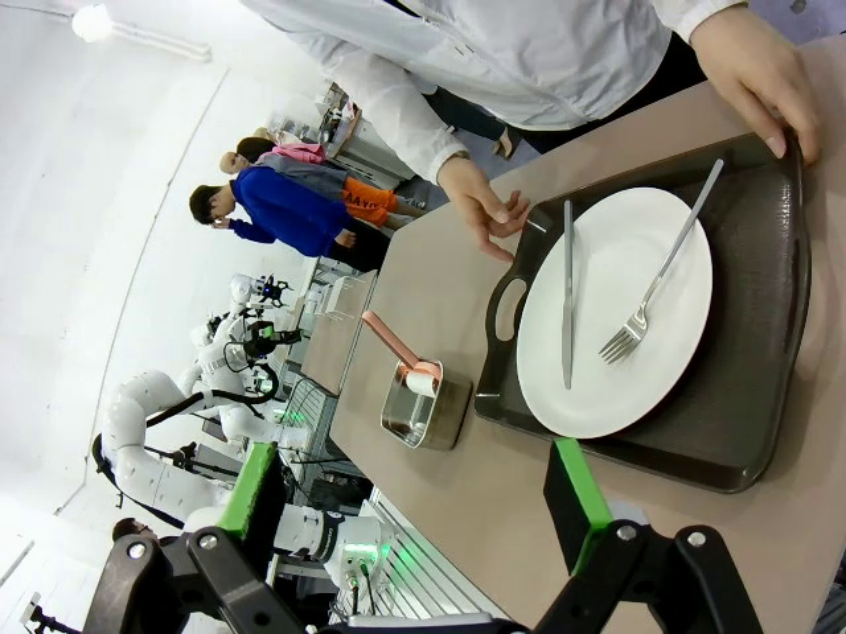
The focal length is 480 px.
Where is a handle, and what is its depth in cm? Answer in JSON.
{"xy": [403, 353], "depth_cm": 70.9}
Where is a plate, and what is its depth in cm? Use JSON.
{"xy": [627, 234], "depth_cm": 45.3}
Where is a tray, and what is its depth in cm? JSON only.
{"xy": [709, 436], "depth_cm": 31.7}
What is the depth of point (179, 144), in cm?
415.5
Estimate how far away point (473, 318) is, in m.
0.731
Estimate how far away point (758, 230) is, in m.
0.323
